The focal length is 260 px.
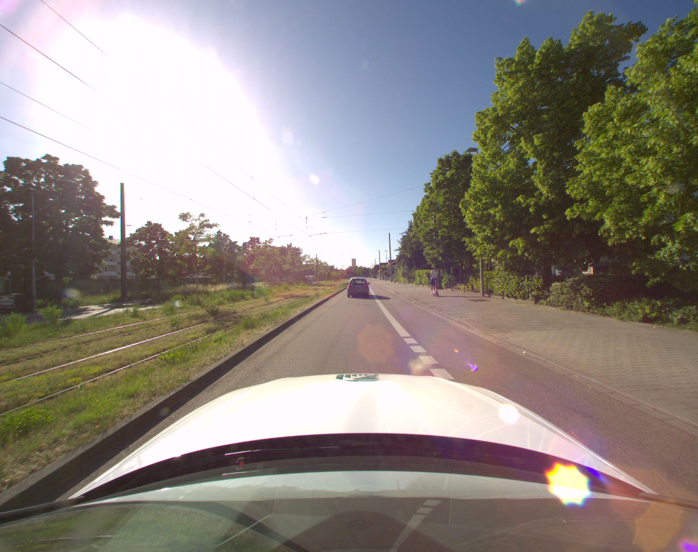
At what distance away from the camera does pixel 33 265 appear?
22162 millimetres

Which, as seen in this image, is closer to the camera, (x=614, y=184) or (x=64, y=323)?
(x=614, y=184)

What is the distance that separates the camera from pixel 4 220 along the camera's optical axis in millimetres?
19133

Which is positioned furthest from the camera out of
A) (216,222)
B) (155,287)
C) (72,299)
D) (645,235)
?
(155,287)

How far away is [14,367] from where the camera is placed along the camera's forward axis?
16.8ft

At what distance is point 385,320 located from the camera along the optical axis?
8.81 meters

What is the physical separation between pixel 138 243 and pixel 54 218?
37.6 ft

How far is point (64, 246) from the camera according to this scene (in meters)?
20.5

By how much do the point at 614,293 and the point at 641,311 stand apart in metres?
1.55

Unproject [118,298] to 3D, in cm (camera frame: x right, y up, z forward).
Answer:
(-2377, -240, 2632)

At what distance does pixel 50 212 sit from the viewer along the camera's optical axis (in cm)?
2079

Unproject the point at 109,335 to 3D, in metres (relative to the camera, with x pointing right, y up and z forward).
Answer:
(-7.72, -1.89, 8.23)

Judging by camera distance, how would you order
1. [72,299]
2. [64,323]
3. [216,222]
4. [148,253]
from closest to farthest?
1. [64,323]
2. [216,222]
3. [72,299]
4. [148,253]

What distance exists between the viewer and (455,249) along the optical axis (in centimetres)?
1860

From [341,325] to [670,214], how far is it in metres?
7.83

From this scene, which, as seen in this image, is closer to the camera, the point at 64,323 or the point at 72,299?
the point at 64,323

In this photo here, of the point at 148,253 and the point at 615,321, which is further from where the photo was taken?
the point at 148,253

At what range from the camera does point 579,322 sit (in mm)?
7076

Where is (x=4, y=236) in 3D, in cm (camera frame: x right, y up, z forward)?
(-2945, 317, 2202)

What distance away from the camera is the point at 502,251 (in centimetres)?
1003

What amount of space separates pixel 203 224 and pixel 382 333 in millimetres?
16019

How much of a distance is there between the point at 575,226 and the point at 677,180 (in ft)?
12.5

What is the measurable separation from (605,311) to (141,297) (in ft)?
122
